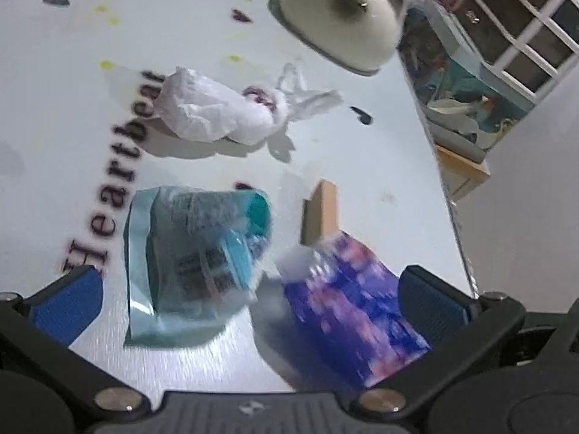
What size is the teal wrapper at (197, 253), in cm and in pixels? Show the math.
Physical span ≈ 9.7 cm
Edge pixels: (197, 189), (197, 346)
Apparent span = 346 - 189 = 157 px
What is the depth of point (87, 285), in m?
0.124
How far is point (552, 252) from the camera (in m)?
0.835
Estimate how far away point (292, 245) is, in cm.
34.0
